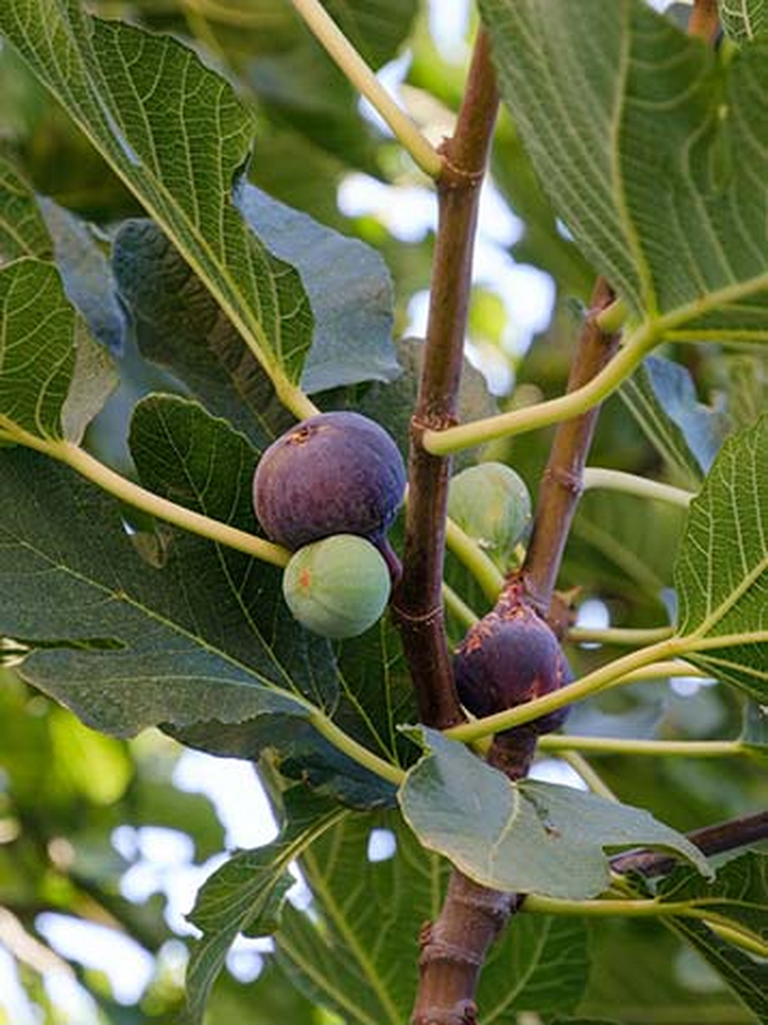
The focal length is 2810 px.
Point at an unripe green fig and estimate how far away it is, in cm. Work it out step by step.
Position in the image: (336, 586)
Opposite edges: (287, 599), (388, 573)
Size in pixels = √((388 - 287)² + (599 - 573)²) = 104 px
True size ≈ 3.0 cm
Depth = focal length × true size / size in pixels = 2810 × 3.0 / 104 = 81.1 cm
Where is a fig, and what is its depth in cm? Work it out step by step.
Position in the image: (330, 481)
Opposite edges: (254, 507), (401, 457)
Size in pixels = √((401 - 254)² + (507 - 457)²) = 155 px
True size ≈ 4.6 cm
Depth = focal length × true size / size in pixels = 2810 × 4.6 / 155 = 83.4 cm
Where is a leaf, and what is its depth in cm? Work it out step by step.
Position in the image: (523, 825)
Opposite edges: (401, 793), (706, 873)
Size in pixels = √((706 - 401)² + (873 - 793)²) = 315 px
True size ≈ 9.0 cm
Depth = focal length × true size / size in pixels = 2810 × 9.0 / 315 = 80.3 cm
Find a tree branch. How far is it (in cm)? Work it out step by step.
Position in the image: (444, 395)
Opposite edges: (424, 718), (482, 33)
Size in pixels = √((482 - 424)² + (718 - 33)²) = 687 px
True size ≈ 20.3 cm
Depth = focal length × true size / size in pixels = 2810 × 20.3 / 687 = 83.0 cm
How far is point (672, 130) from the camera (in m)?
0.754
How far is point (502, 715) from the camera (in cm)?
85.1
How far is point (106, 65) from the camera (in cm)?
85.2
